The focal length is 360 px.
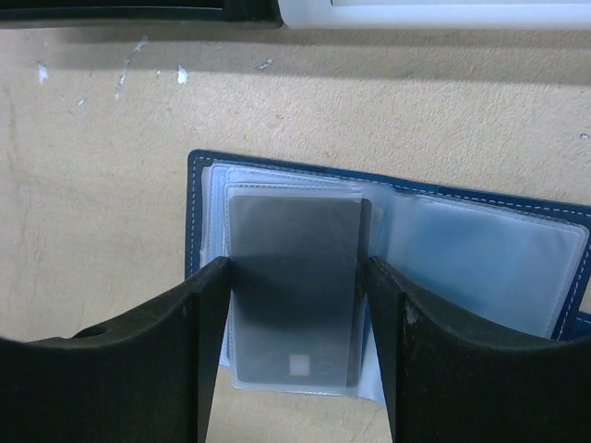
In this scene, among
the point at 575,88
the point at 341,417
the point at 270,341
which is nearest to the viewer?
the point at 575,88

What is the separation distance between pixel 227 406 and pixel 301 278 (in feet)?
0.336

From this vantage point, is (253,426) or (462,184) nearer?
(462,184)

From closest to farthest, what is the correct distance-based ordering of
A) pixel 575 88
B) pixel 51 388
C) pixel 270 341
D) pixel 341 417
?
pixel 51 388
pixel 575 88
pixel 270 341
pixel 341 417

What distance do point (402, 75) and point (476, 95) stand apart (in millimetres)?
27

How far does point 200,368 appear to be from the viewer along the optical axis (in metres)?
0.102

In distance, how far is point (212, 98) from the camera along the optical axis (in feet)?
0.490

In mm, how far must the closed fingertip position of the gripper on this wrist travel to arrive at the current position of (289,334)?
30

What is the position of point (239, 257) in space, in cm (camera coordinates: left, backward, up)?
(2.4, -14.2, -1.2)

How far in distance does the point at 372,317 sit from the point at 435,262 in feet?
0.103

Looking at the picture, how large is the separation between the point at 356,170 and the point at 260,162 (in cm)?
4.0

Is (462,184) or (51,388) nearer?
(51,388)

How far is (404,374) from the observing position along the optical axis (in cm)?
9.7

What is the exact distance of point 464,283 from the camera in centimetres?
13.7

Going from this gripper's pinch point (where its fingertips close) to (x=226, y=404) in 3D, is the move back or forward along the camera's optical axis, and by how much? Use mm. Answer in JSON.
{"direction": "forward", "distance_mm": 46}

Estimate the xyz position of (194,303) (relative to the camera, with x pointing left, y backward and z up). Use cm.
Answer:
(2.9, -9.9, -2.1)

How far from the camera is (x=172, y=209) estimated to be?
6.65 inches

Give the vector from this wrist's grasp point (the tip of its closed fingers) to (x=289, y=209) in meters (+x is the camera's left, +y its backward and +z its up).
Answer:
(0.003, 0.014, 0.022)

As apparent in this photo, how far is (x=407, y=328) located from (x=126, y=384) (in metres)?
0.066

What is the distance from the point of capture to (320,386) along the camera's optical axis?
0.523ft

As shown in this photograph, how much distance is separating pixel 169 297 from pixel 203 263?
0.074m

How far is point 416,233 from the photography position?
0.135 meters

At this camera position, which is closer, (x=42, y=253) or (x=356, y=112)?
(x=356, y=112)

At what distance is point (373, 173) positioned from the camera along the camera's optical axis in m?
0.143

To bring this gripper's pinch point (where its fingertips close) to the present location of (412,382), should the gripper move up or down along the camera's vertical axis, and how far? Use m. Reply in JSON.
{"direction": "down", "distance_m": 0.023}

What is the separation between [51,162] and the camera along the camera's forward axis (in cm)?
17.7

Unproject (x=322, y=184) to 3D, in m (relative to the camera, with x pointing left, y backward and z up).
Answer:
(-0.008, -0.140, 0.016)
